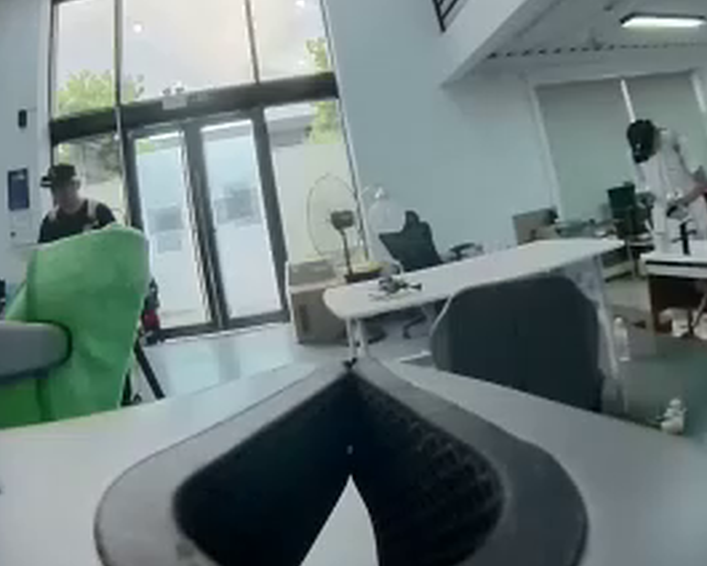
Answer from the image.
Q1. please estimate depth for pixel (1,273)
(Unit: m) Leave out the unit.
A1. 3.76

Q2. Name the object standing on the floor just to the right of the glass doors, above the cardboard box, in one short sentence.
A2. It is an electric fan with a round wire cage.

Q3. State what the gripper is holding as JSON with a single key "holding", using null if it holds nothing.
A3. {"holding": null}

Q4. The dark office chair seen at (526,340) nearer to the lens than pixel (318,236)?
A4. Yes

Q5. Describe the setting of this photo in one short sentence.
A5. It is a bright indoor workspace with white tables, chairs and tall windows.

